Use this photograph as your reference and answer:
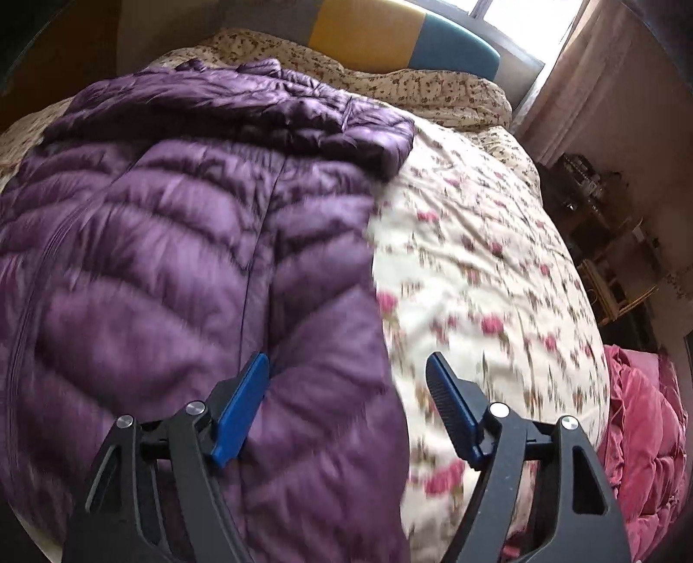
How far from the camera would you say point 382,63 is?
71.6 centimetres

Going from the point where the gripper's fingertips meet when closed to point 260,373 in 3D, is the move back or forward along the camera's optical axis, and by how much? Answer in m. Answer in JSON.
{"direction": "back", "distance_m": 0.030}

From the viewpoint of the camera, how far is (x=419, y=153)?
0.33 m

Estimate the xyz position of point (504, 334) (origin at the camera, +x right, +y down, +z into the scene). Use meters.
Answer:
(0.132, 0.038, 0.192)

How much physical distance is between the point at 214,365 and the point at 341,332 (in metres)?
0.06

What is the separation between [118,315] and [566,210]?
5.764ft

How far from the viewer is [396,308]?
0.17m

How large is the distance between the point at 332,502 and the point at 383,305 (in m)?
0.12

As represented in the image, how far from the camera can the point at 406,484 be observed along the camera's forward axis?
114mm

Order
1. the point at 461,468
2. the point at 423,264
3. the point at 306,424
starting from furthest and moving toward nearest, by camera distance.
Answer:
the point at 423,264
the point at 461,468
the point at 306,424

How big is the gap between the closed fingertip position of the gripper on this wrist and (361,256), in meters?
0.07

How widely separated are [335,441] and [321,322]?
5.8cm

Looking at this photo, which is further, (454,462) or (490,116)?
(490,116)

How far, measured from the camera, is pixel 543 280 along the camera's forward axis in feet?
0.87

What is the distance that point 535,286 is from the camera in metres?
0.25

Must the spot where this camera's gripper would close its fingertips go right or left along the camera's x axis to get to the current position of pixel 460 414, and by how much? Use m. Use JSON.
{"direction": "right", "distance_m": 0.036}

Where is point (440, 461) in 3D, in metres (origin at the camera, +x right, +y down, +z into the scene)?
(0.055, 0.100, 0.125)

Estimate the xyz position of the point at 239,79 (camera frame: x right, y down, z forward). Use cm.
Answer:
(-12.2, -24.1, 21.5)

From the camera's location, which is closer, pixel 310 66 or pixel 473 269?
pixel 473 269

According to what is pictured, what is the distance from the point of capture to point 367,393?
0.12 metres

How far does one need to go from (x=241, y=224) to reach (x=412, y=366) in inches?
5.37

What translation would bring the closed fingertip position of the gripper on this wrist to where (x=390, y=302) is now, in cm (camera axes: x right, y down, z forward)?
(2.8, -2.9, 4.4)

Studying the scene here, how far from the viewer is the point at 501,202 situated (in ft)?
1.09

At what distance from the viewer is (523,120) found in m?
0.88

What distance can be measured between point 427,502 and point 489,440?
0.09 m

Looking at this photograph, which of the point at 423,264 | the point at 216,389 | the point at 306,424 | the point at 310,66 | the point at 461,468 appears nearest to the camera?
the point at 216,389

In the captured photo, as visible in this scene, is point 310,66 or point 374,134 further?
point 310,66
